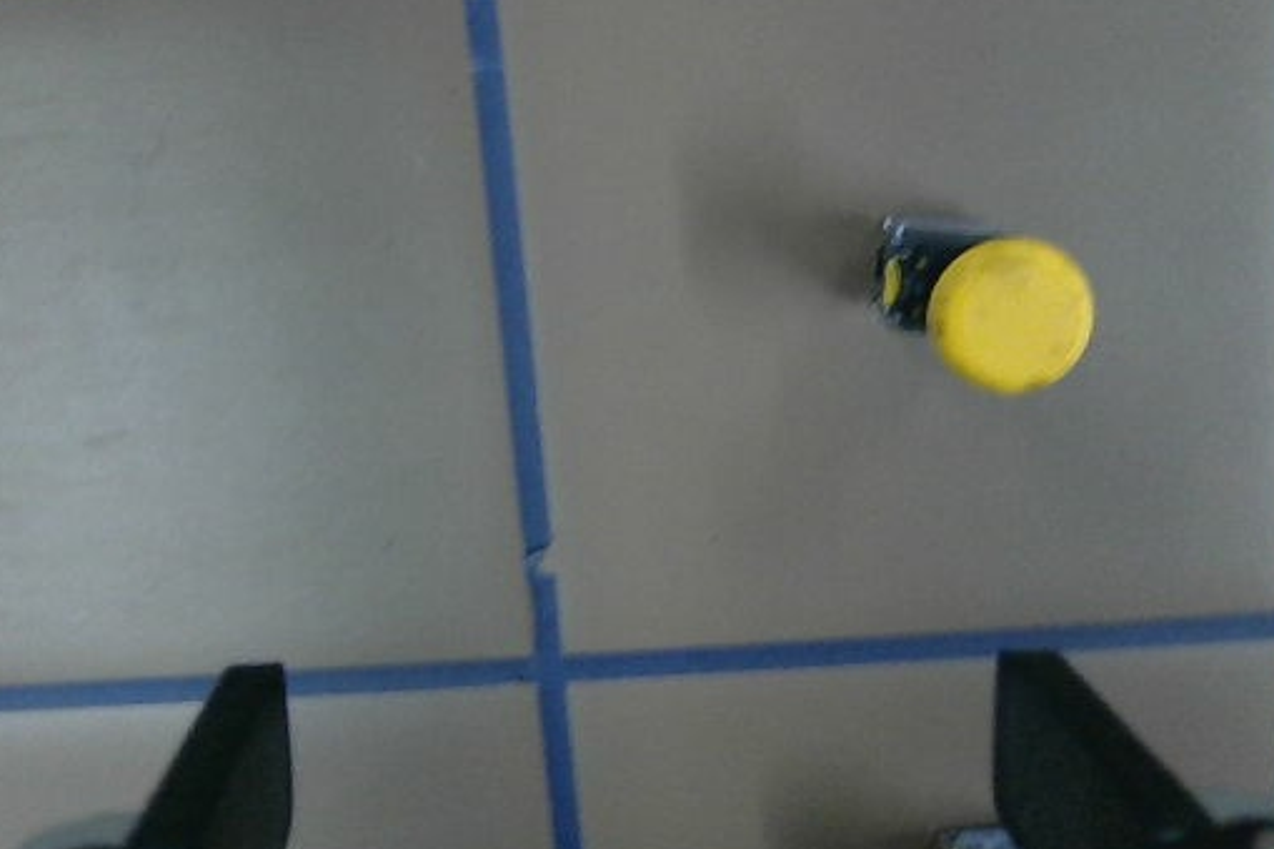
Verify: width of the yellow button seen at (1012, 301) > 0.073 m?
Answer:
no
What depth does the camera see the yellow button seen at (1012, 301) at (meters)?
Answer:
Roughly 0.279 m.
